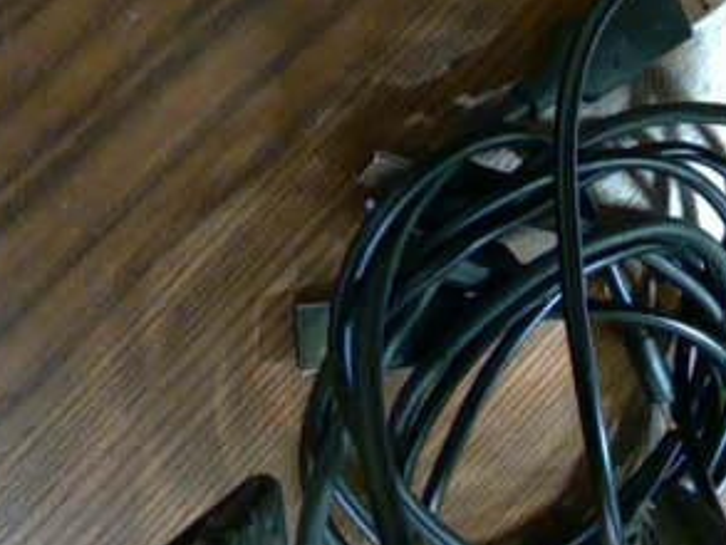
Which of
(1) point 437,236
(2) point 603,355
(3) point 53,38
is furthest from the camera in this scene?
(2) point 603,355

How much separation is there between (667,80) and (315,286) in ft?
0.27

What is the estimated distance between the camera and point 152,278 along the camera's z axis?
0.13 metres

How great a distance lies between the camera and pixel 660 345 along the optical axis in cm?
17.0

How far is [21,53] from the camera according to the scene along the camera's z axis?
4.45 inches

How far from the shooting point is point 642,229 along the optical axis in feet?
0.47

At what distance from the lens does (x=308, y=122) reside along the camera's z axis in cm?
13.0

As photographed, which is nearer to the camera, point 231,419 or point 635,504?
point 231,419

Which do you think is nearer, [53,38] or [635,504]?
[53,38]

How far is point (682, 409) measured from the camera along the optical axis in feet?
0.56

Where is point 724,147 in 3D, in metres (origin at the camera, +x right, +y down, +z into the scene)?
(0.078, -0.027, 0.164)

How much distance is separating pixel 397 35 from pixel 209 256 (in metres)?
0.05

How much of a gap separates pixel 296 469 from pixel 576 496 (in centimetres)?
7.0

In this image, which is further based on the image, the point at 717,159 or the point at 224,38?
the point at 717,159

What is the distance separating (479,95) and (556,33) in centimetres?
1.9

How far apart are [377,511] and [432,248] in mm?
44

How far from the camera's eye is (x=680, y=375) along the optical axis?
17.2cm

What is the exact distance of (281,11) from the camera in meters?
0.12

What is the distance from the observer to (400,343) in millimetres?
139

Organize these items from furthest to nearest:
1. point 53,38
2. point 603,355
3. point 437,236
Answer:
point 603,355, point 437,236, point 53,38

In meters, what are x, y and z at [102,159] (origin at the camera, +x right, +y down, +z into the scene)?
(-0.037, -0.016, 0.121)

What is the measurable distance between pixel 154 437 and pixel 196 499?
0.049 feet

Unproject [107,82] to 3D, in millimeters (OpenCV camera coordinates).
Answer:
(-35, -27, 118)
